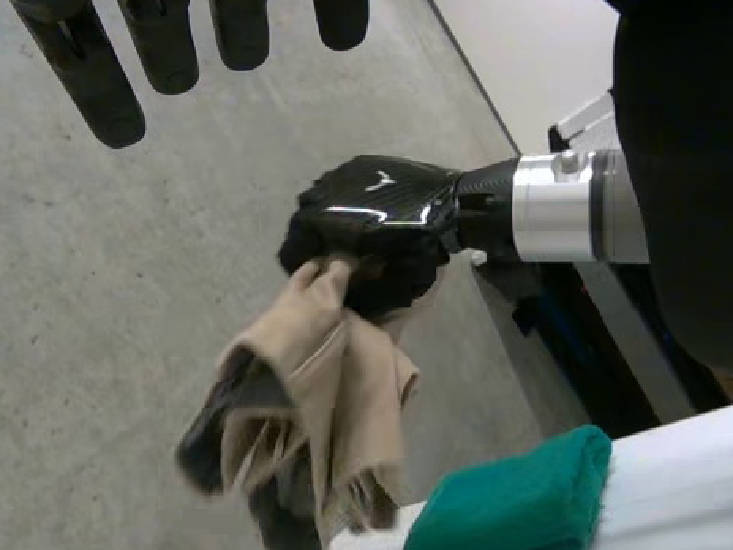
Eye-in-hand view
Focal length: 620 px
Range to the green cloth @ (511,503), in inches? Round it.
23 inches.
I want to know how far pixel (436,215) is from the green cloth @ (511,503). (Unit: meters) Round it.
0.34 meters.
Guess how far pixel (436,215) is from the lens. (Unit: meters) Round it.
0.37 meters.
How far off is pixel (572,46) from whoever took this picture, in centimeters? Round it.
213 centimeters.
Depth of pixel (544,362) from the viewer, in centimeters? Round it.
186 centimeters.
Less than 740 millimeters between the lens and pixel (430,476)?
No.
